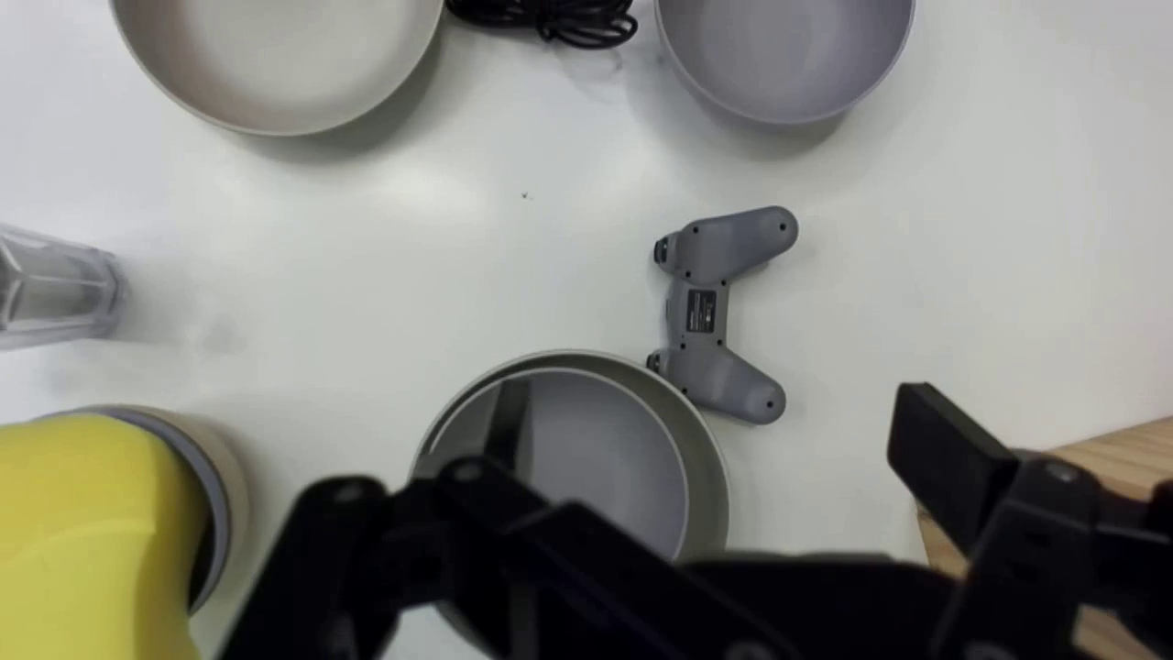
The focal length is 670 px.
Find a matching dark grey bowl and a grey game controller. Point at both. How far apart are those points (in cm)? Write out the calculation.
Matching dark grey bowl: at (780, 60), depth ≈ 48.1 cm
Grey game controller: at (727, 244), depth ≈ 46.0 cm
Gap across the image ≈ 14.0 cm
Depth gap = 48.1 − 46.0 = 2.1 cm
Total distance = √(gap across the image² + depth gap²) = √(14.0² + 2.1²) = 14.2 cm
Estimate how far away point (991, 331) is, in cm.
50.6
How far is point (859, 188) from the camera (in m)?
0.501
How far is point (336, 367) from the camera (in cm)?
48.9
